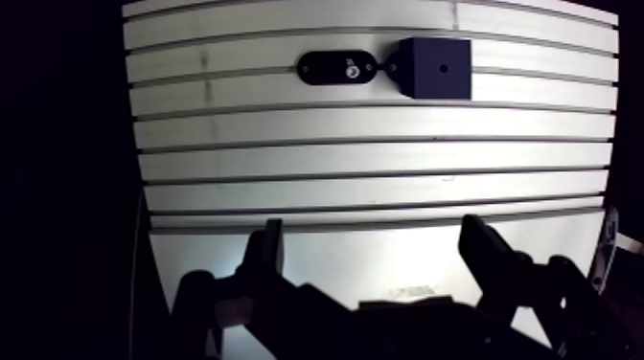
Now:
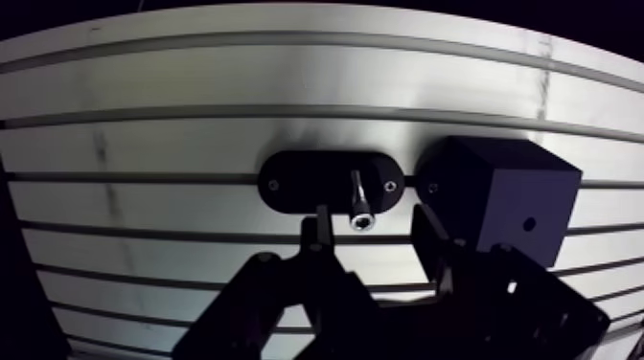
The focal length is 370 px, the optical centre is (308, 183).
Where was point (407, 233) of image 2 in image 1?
[385, 99]
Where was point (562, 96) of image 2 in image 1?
[467, 16]
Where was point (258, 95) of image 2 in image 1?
[296, 23]
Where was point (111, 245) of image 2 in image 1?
[203, 122]
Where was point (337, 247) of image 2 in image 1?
[344, 109]
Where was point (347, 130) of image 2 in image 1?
[343, 40]
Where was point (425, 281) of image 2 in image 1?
[402, 134]
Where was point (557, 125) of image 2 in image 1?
[468, 33]
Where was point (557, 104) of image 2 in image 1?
[464, 21]
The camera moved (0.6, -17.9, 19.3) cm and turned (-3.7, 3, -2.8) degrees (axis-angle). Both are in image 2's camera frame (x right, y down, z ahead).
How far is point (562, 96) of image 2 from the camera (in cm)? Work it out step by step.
In image 1: (467, 16)
Lens distortion: too large to triangulate
Depth ~ 24.0 cm
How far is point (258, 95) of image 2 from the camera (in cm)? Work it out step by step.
In image 1: (296, 23)
Lens distortion: too large to triangulate
Depth ~ 24.1 cm
